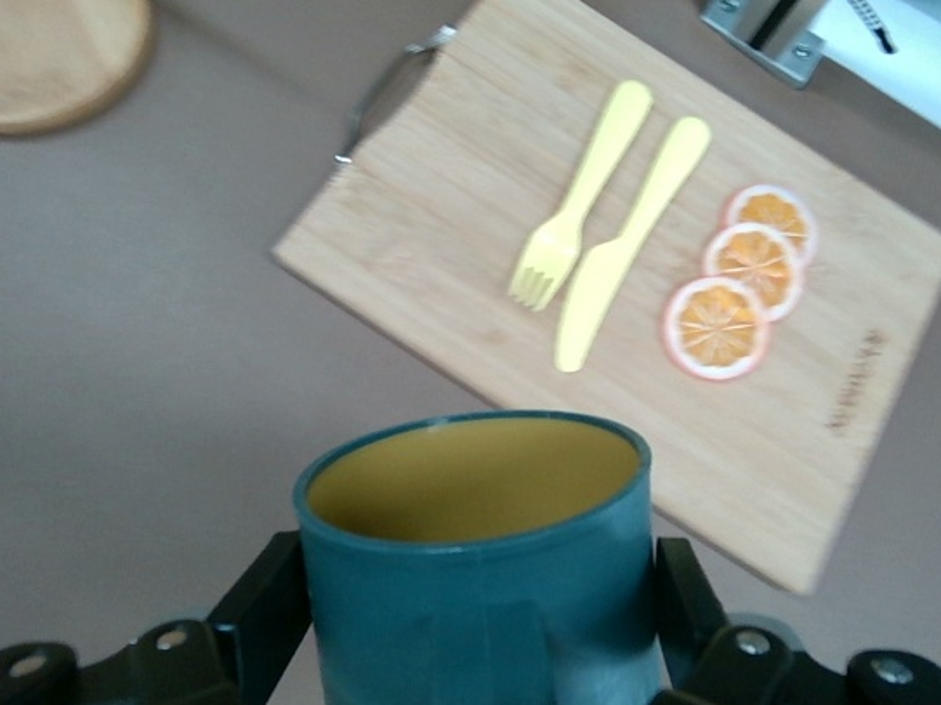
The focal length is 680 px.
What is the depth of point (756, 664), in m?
0.10
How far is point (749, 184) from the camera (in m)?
0.40
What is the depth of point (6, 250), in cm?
34.1
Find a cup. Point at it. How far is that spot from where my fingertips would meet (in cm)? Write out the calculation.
Where the fingertips would meet: at (482, 583), depth ≈ 16.4 cm
Cup: at (478, 542), depth ≈ 11.2 cm
Ahead = object depth - fingertip depth = 11.2 - 16.4 = -5.2 cm
Right of the fingertips ≈ 0.3 cm
Down from the fingertips ≈ -2.7 cm
Distance = √(ahead² + right² + down²) = √((-5.2)² + 0.3² + (-2.7)²) = 5.9 cm
